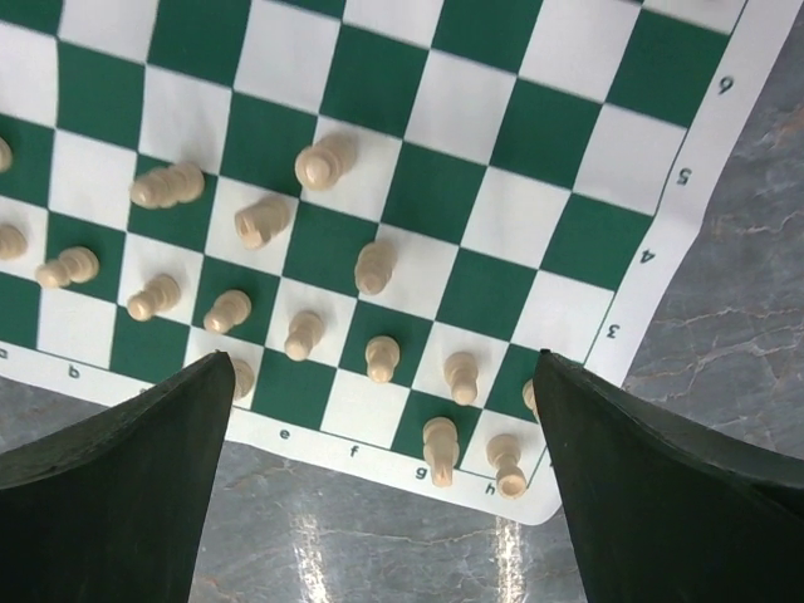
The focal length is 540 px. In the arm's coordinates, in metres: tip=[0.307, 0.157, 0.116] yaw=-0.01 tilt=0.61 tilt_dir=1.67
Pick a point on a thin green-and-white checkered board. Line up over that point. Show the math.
Thin green-and-white checkered board: pixel (542, 116)
Where the gripper would land: (401, 278)
Gap right in the image ~ 0.058 m
Gap up in the image ~ 0.070 m
Image right, in the arm's axes = (cos(yaw), sin(yaw)) = (cos(-0.01), sin(-0.01)) = (1.000, -0.010)
Image up, in the arm's axes = (-sin(yaw), cos(yaw)) = (0.010, 1.000)
Move = gap right * image right + gap up * image up = 0.058 * (1.000, -0.010) + 0.070 * (0.010, 1.000) = (0.059, 0.069) m
Target = tip + move = (0.307, 0.157) + (0.059, 0.069) = (0.366, 0.226) m
Distance to move = sqrt(0.059**2 + 0.069**2) = 0.091 m
Lined up already (within 0.02 m)? 0.091 >= 0.02, so no
